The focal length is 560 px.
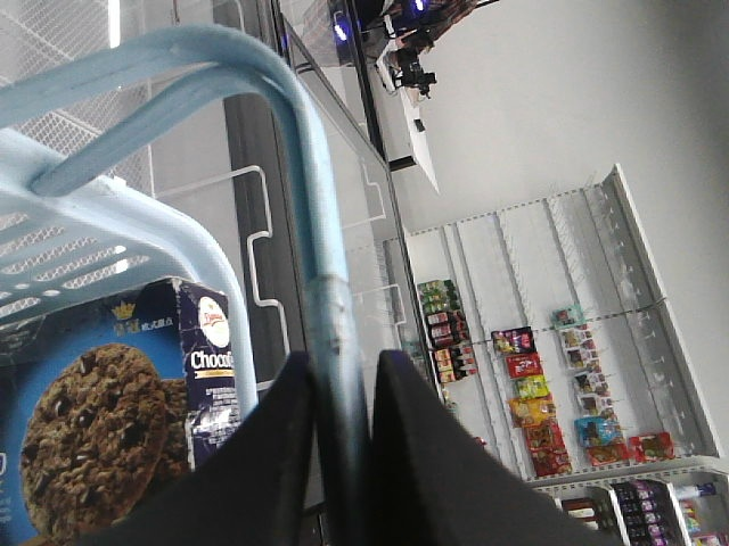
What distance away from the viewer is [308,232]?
4.15 inches

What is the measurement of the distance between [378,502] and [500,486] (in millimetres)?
29

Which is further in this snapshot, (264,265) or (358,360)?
(264,265)

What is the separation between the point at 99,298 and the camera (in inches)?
9.14

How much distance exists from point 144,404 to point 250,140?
2.412ft

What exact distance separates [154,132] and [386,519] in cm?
11.3

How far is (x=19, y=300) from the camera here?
0.266 metres

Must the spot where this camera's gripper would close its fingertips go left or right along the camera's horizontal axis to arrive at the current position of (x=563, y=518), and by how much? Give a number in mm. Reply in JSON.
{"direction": "right", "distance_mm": 23}

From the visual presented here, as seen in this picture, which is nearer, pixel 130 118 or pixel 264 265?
pixel 130 118

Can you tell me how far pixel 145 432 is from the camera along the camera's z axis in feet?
0.698

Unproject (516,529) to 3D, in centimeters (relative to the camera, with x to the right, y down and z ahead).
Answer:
(1.8, 3.0, 6.1)

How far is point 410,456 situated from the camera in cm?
7.8

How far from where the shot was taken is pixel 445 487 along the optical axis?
7.0 cm

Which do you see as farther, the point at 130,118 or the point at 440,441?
the point at 130,118

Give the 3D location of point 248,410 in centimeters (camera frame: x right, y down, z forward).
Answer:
(-4.7, 7.4, 25.7)

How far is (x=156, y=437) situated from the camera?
0.211m

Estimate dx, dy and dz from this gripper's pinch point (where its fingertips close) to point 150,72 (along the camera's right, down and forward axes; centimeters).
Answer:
(-4.8, -7.2, 1.3)

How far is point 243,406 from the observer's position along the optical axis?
25.3cm

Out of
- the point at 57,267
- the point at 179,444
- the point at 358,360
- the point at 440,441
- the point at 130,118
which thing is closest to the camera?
the point at 440,441

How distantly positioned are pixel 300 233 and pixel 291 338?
0.704m

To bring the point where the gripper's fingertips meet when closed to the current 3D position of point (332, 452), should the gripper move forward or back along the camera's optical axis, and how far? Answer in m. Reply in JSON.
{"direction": "back", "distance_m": 0.024}

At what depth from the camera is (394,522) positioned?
0.091 metres

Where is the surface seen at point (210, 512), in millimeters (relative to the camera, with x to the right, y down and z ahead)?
(-16, 29, 63)

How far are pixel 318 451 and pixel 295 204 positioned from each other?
1.75 inches

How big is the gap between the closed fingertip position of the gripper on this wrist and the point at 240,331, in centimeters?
15.2

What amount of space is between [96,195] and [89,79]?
7.8 centimetres

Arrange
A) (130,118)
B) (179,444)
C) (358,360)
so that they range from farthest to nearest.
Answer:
1. (179,444)
2. (130,118)
3. (358,360)
